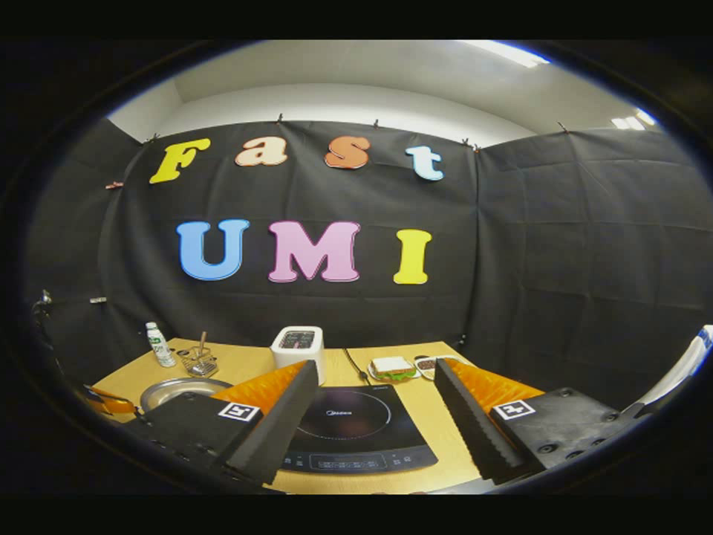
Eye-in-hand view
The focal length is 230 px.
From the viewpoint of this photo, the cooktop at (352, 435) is 284mm away.
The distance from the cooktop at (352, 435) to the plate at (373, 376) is 307mm.
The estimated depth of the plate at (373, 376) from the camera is 583mm.
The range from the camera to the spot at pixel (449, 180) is 955mm.
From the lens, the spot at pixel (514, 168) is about 748mm away.
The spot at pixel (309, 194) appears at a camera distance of 863mm.
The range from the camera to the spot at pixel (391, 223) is 924mm.
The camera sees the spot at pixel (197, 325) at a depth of 825mm.
